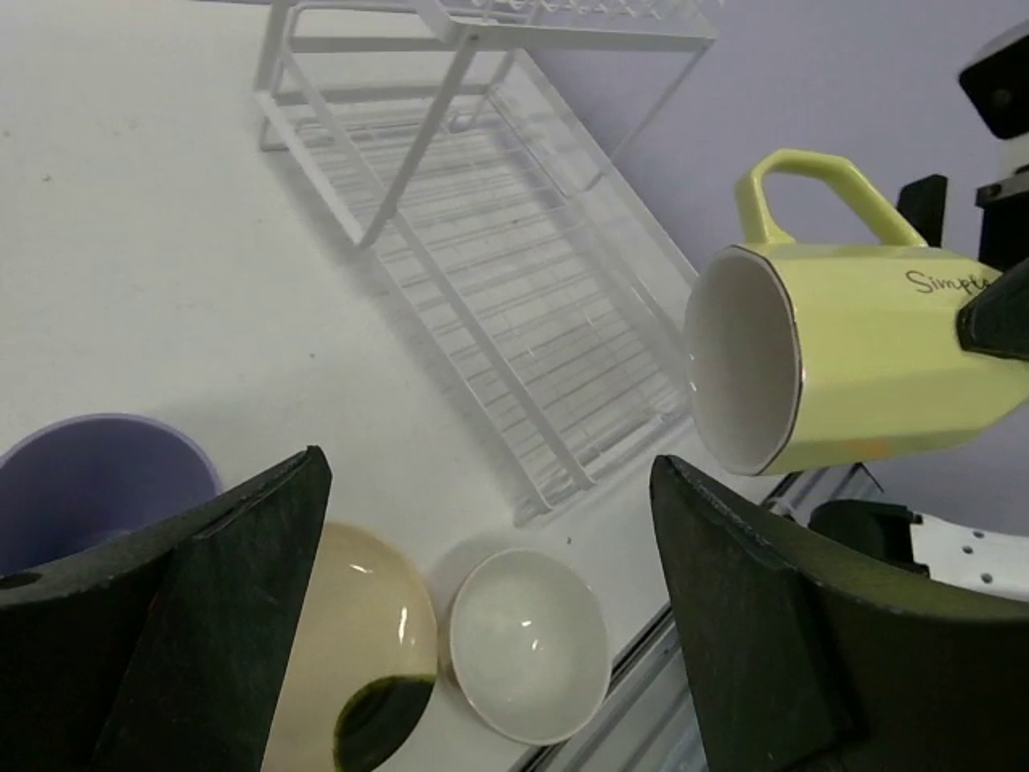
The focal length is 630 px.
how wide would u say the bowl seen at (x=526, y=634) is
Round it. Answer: roughly 12 cm
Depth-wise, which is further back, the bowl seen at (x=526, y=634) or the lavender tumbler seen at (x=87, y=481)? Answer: I think the bowl.
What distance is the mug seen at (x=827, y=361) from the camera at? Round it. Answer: Approximately 19 cm.
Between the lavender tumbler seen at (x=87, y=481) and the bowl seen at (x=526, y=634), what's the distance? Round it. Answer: Approximately 30 cm.
